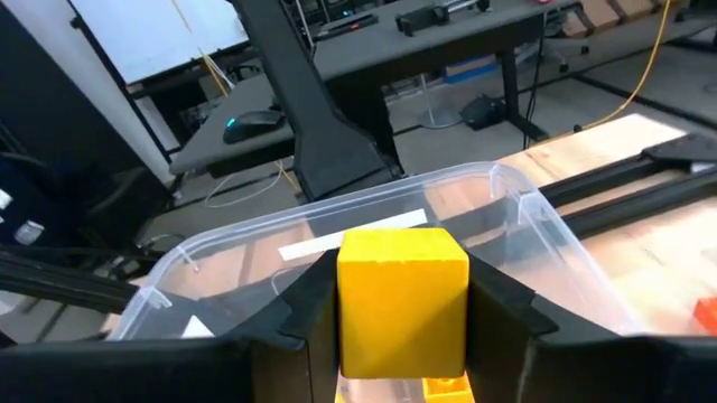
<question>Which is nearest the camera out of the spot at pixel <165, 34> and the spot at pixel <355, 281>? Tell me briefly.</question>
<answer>Should be the spot at pixel <355, 281>.</answer>
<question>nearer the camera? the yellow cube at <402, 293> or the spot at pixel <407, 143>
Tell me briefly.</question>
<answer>That would be the yellow cube at <402, 293>.</answer>
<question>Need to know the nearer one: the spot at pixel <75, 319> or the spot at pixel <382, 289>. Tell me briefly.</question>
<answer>The spot at pixel <382, 289> is closer.</answer>
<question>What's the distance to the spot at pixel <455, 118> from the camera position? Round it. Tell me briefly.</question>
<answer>Roughly 2.6m from the viewpoint.</answer>
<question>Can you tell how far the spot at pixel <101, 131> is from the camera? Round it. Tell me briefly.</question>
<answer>2.5m.</answer>
